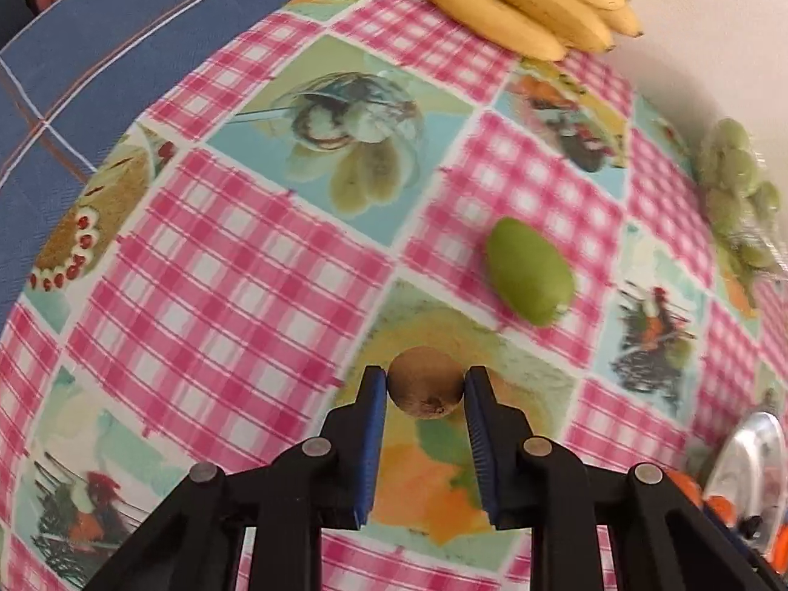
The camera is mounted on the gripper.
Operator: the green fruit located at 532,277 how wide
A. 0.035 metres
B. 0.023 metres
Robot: A
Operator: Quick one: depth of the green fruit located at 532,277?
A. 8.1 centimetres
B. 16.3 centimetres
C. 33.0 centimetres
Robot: B
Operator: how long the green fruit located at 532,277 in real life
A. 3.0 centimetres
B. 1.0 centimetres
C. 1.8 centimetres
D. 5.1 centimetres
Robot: D
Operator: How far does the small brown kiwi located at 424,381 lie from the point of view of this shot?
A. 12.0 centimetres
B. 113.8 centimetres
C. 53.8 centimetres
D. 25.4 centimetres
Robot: A
